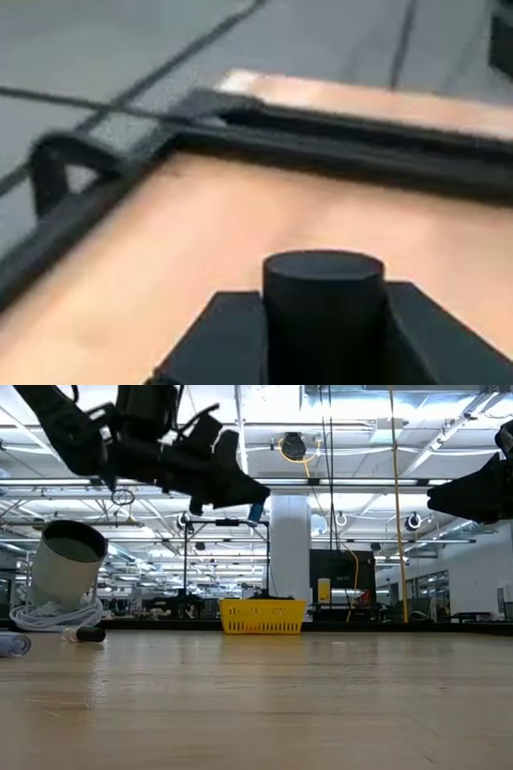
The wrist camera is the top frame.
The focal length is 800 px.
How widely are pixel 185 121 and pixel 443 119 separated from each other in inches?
8.41

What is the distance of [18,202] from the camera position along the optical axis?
2186 mm

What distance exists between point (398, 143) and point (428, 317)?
1.672ft

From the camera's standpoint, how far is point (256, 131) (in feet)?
1.98

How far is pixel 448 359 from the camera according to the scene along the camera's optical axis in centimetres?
8.1

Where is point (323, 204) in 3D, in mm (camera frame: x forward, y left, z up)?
(540, -45, -8)

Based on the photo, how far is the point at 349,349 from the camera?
94 mm

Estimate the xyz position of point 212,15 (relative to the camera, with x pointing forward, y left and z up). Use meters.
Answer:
(3.648, 0.204, 0.816)

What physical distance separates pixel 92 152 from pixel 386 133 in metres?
0.22

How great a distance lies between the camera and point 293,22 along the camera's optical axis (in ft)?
11.70

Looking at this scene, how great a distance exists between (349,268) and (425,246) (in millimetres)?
410

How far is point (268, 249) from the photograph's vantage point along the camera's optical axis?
49.5cm

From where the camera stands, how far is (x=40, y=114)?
8.914ft

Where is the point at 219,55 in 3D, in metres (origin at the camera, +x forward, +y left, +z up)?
(3.220, 0.150, 0.559)

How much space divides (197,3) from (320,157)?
340.0 cm

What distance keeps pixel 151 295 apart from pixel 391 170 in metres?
0.20

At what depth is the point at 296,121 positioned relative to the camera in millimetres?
619

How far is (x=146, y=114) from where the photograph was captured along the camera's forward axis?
8.934ft

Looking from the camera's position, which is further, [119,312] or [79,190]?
[79,190]
